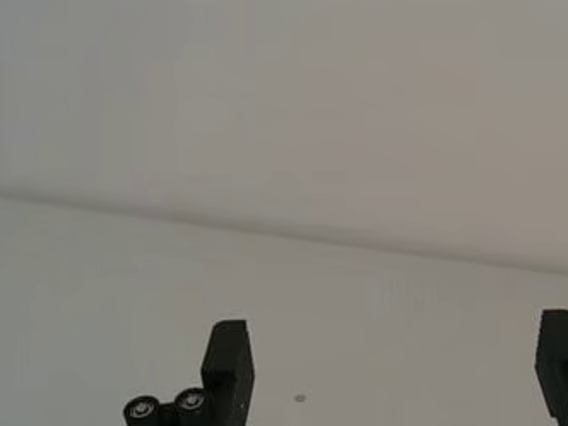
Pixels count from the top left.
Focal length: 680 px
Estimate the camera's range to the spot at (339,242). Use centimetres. 45.5 centimetres.
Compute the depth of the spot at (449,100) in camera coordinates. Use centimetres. 38.0 centimetres.
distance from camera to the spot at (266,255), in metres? 0.438 metres.
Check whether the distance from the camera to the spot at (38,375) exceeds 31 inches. No.
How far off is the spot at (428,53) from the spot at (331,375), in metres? 0.184 metres.
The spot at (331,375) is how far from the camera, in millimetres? 336 millimetres.
